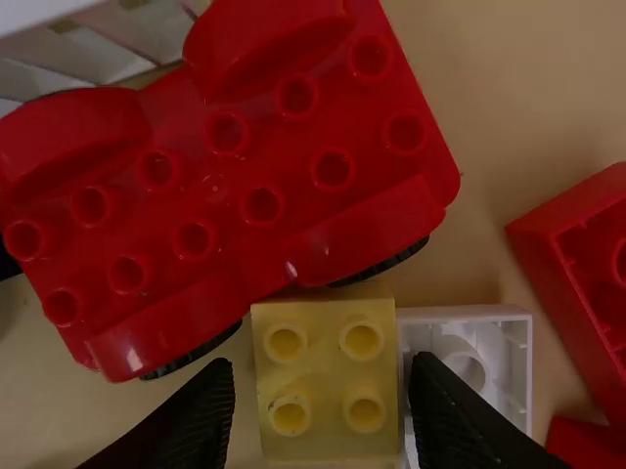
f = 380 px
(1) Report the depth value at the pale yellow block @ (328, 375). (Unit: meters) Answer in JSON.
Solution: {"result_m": 0.082}
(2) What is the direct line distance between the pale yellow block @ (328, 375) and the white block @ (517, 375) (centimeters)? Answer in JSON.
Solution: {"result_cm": 5.0}
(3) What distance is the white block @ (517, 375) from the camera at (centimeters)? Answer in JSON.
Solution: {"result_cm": 9.6}
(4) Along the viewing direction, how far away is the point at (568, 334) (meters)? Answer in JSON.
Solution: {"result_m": 0.097}
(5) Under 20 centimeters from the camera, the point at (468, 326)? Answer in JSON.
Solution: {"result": true}
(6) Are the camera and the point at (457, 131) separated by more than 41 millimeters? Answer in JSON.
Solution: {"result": true}
